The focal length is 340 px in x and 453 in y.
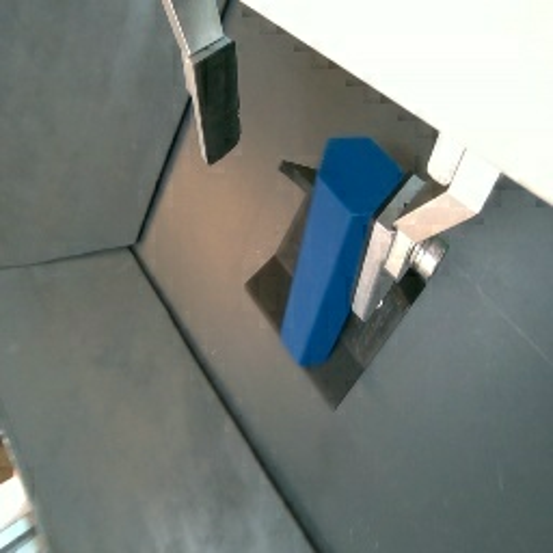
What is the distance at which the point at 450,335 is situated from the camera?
10.63 inches

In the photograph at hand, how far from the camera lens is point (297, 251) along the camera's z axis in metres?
0.327

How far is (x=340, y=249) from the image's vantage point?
7.47 inches

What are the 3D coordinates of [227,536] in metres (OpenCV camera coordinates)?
(-0.044, 0.203, 0.347)

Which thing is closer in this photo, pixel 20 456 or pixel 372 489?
pixel 372 489

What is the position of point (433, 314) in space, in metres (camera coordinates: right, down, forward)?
(0.133, 0.023, 0.275)

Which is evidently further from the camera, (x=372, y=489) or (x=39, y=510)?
(x=39, y=510)

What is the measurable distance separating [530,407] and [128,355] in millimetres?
402

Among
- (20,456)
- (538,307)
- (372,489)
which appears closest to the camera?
(538,307)

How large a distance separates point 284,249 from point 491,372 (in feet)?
0.626

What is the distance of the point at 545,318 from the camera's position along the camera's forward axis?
0.778 ft

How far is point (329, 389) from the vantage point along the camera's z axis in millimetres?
293

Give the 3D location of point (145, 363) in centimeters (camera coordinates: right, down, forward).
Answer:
(-15.1, 8.0, 40.9)

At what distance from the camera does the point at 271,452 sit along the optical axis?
1.228 feet

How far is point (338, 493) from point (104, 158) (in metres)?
0.386

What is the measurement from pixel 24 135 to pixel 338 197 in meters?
0.395

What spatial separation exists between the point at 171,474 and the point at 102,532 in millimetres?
80

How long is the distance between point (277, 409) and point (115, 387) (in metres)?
0.196

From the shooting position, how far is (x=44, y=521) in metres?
0.354

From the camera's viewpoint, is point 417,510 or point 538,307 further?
point 417,510

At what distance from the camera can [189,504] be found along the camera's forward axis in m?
0.358

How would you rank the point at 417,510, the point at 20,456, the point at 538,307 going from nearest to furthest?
the point at 538,307, the point at 417,510, the point at 20,456

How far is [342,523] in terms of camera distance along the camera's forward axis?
1.100 ft
